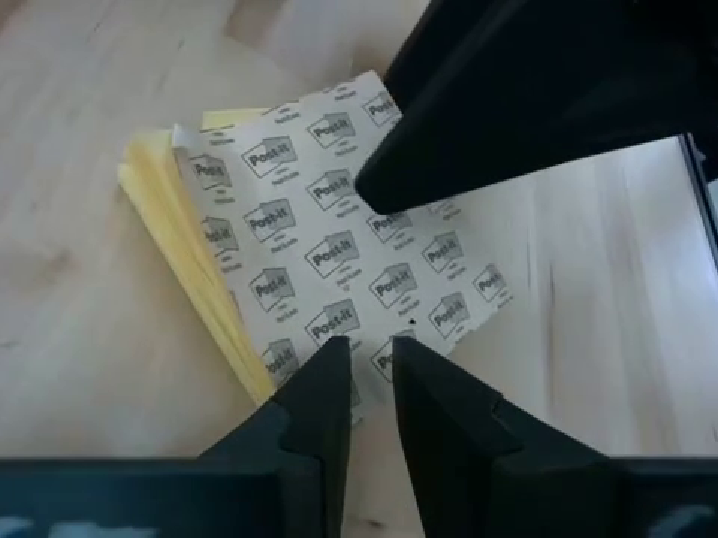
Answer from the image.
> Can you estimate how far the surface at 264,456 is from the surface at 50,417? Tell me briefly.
Roughly 1.9 inches in a straight line.
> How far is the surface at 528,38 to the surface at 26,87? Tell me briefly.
Around 4.0 inches.
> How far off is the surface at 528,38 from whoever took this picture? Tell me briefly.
About 3.3 inches from the camera.
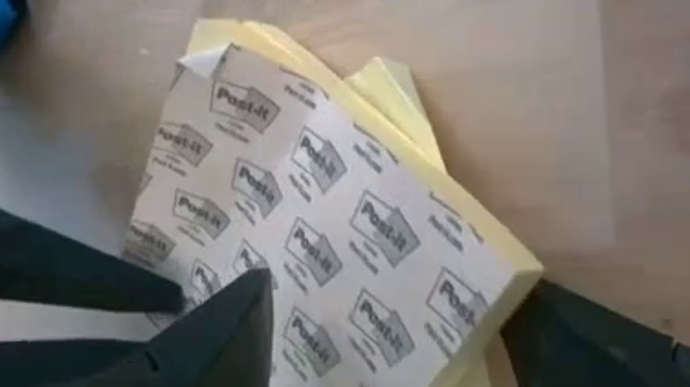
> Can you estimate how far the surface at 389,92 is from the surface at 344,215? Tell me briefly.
Roughly 1.0 inches in a straight line.
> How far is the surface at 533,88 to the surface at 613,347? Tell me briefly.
Around 1.7 inches.
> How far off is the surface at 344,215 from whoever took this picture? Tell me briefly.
About 4.5 inches from the camera.
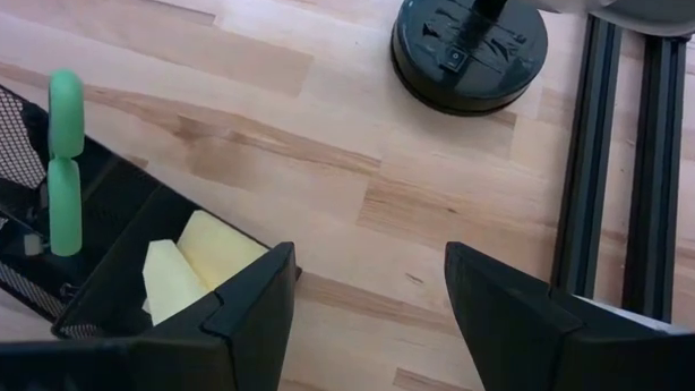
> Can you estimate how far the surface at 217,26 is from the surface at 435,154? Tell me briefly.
Roughly 8.7 inches in a straight line.
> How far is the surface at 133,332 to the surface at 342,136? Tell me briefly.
Around 8.1 inches.
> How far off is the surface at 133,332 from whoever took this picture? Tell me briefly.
About 9.7 inches from the camera.
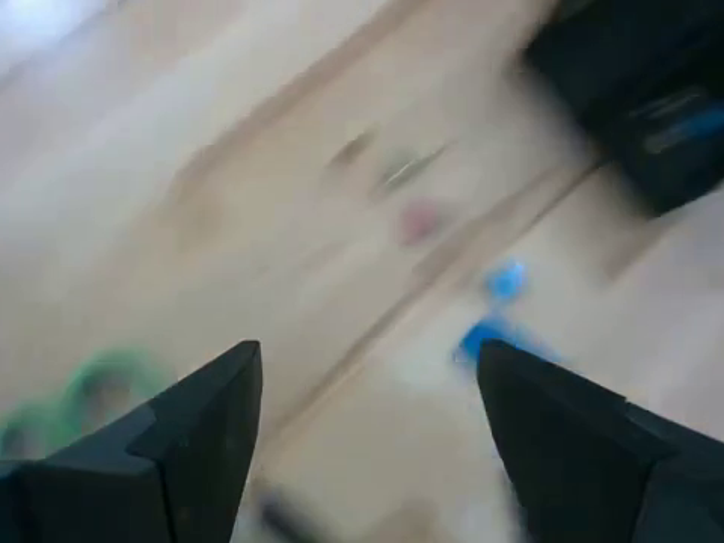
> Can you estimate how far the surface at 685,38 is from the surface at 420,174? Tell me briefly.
Roughly 6.1 inches in a straight line.
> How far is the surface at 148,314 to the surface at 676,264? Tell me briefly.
Around 9.6 inches.
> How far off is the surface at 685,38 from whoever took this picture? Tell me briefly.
About 10.2 inches from the camera.
